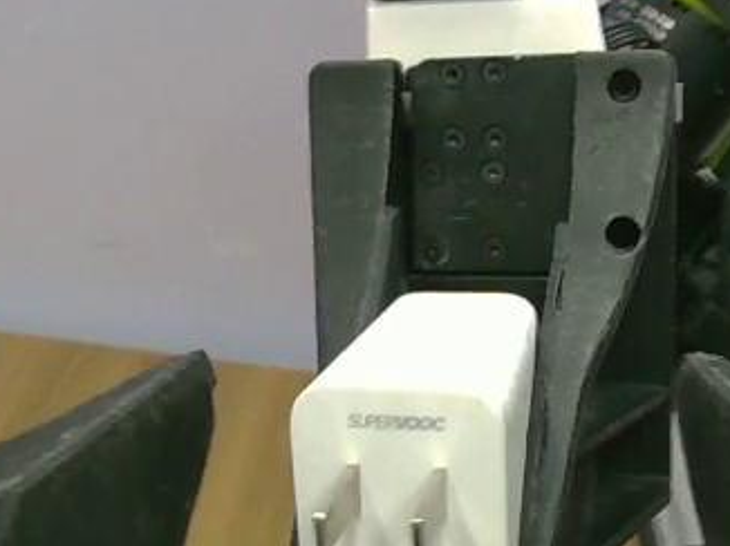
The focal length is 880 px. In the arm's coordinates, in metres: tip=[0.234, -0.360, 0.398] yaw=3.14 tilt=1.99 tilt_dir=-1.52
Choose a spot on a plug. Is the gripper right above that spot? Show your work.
Plug: at (417, 509)
Spot straight below the gripper: (444, 369)
Gap right in the image: about -0.002 m
Gap up in the image: about -0.026 m
Image right, in the arm's axes = (cos(yaw), sin(yaw)) = (cos(3.14), sin(3.14)) = (-1.000, 0.002)
Image up, in the arm's axes = (-sin(yaw), cos(yaw)) = (-0.002, -1.000)
Move = gap right * image right + gap up * image up = -0.002 * (-1.000, 0.002) + (-0.026) * (-0.002, -1.000) = (0.002, 0.026) m
Target = tip + move = (0.234, -0.360) + (0.002, 0.026) = (0.236, -0.334) m
Length of the move = sqrt(0.002^2 + 0.026^2) = 0.026 m
Lined up (within 0.02 m)? 0.026 >= 0.02, so no
